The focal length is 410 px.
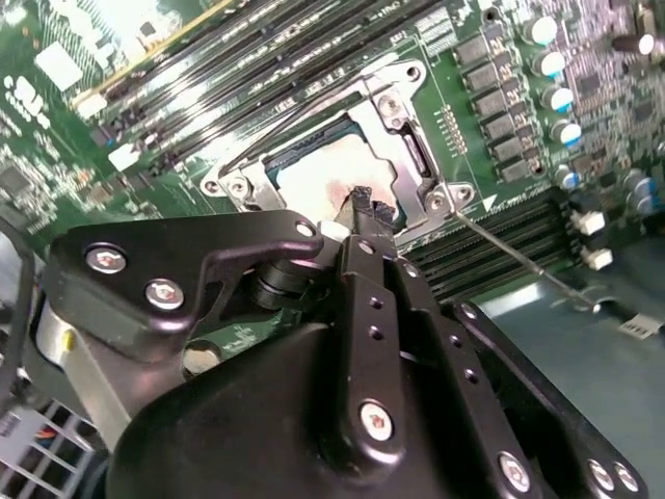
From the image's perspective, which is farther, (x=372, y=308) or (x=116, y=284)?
(x=372, y=308)

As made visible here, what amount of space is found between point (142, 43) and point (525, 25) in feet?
0.45

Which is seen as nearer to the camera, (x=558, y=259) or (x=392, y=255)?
(x=392, y=255)

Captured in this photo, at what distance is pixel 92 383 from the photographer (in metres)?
0.07

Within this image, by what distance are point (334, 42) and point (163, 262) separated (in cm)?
10.9

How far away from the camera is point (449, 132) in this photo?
166 mm

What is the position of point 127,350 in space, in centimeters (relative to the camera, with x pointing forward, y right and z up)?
(6.8, -3.4, -1.7)

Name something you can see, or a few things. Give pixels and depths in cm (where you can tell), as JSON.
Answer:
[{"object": "cpu", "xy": [317, 176], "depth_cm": 16.7}, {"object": "thin wire lever", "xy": [509, 248]}, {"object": "cover", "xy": [408, 155], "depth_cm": 16.4}]

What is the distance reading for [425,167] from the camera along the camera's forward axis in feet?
0.56

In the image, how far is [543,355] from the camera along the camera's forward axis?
6.95 inches

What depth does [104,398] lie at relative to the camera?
6.5cm

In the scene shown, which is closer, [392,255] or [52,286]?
[52,286]

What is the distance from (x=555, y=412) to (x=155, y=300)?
86 millimetres

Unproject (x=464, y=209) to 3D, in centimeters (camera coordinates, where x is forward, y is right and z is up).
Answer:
(18.4, 6.0, 1.7)

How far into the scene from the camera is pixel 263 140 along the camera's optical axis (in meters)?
0.17

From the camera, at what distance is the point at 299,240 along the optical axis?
10.9cm

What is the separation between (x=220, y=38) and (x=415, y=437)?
14.1 centimetres

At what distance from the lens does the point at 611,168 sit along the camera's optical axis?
0.571ft
